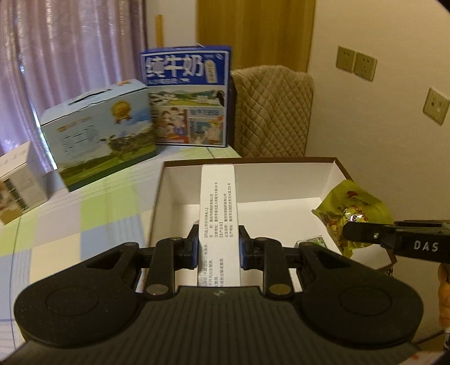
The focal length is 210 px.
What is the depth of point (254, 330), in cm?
4.4
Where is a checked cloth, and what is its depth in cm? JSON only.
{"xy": [84, 225], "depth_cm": 38.5}
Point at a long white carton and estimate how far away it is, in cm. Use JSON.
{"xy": [218, 213], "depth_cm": 13.7}
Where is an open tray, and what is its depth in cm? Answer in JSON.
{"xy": [284, 175], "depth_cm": 40.3}
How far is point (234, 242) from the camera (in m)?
0.124
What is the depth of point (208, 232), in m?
0.129
